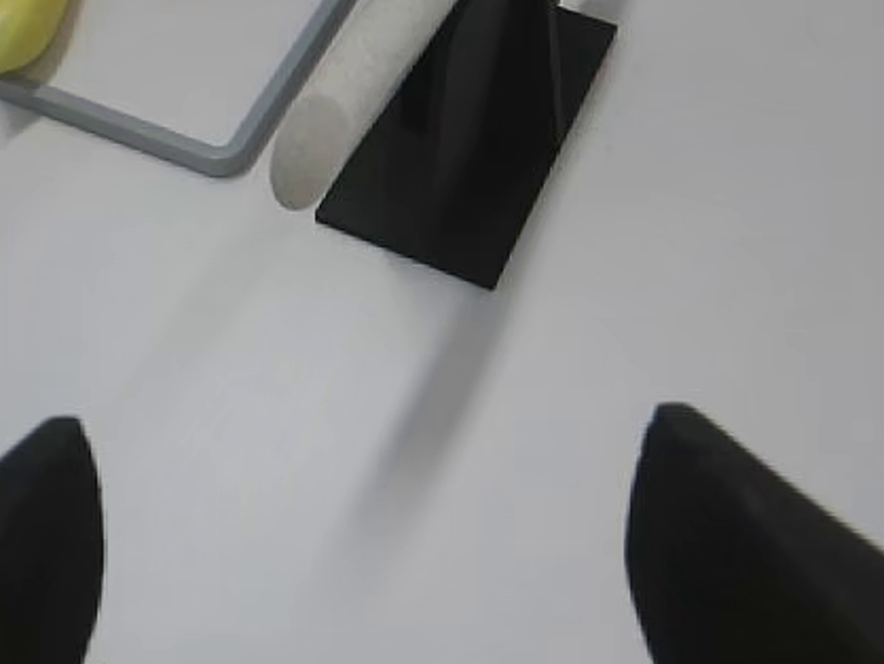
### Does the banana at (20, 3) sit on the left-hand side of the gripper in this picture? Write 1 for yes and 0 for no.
1

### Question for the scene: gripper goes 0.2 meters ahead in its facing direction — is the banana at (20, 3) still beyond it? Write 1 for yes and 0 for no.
1

